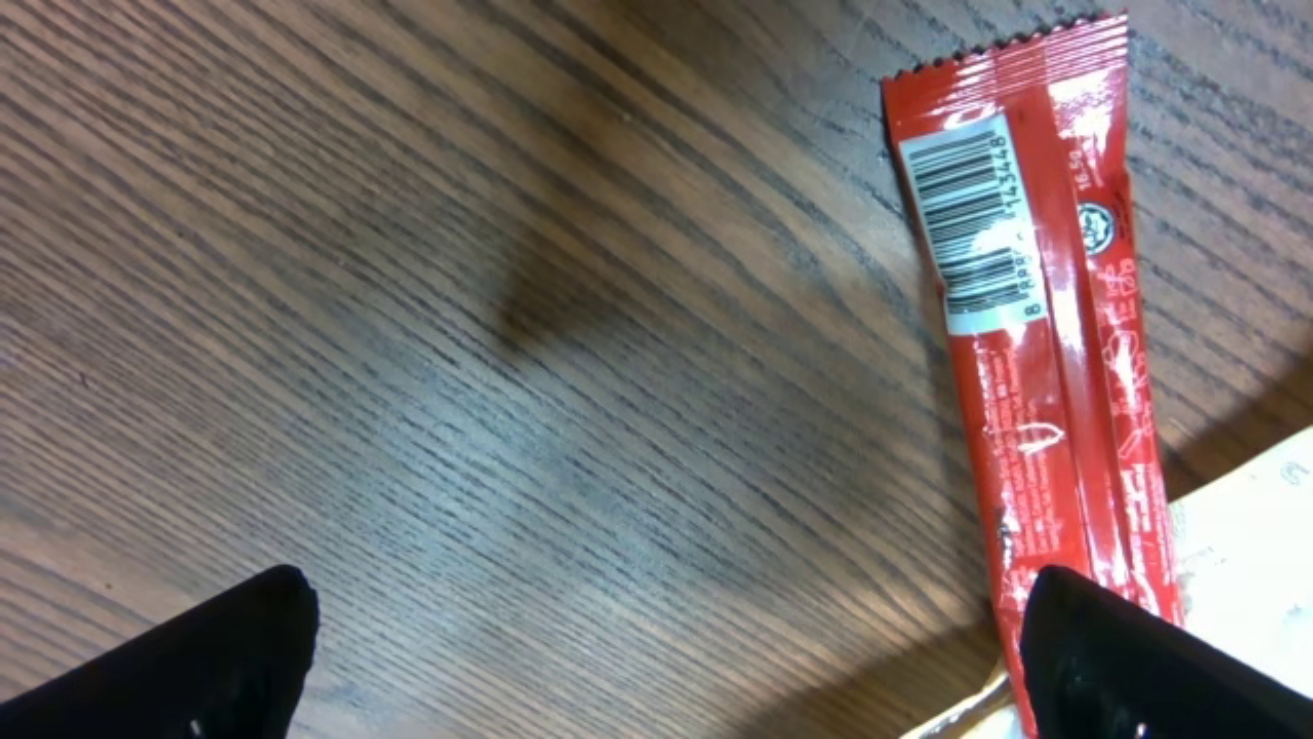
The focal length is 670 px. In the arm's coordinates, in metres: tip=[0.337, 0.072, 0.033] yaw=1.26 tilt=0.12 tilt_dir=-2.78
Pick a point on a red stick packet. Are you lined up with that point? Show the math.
Red stick packet: at (1006, 115)
Spot straight below the gripper: (670, 466)
Offset right in the picture ≈ 0.051 m
Offset up in the picture ≈ 0.067 m
Picture right, in the arm's axes = (cos(yaw), sin(yaw)) = (cos(1.26), sin(1.26)) = (0.306, 0.952)
Picture up, in the arm's axes = (-sin(yaw), cos(yaw)) = (-0.952, 0.306)
Move = offset right × picture right + offset up × picture up = 0.051 × (0.306, 0.952) + 0.067 × (-0.952, 0.306) = (-0.048, 0.069) m
Goal = tip + move = (0.337, 0.072) + (-0.048, 0.069) = (0.289, 0.141) m
Distance to move = √((-0.048)² + 0.069²) = 0.084 m
Lined up (within 0.02 m)? 0.084 ≥ 0.02, so no
